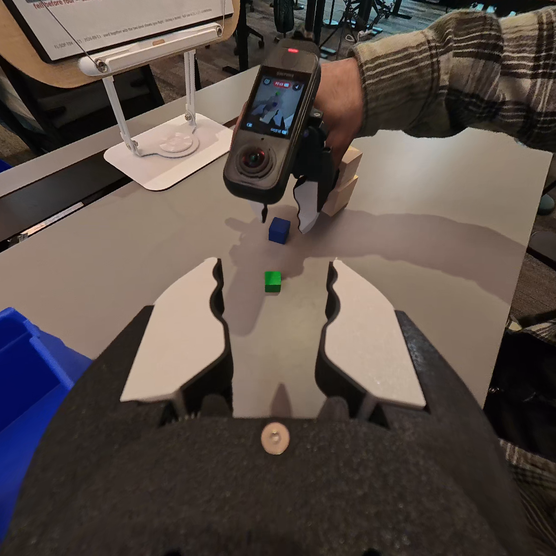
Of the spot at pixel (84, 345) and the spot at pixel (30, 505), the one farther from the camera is the spot at pixel (84, 345).
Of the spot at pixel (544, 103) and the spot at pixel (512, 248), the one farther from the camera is the spot at pixel (512, 248).
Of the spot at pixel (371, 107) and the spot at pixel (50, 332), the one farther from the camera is the spot at pixel (50, 332).
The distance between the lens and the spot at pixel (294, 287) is 310 millimeters.
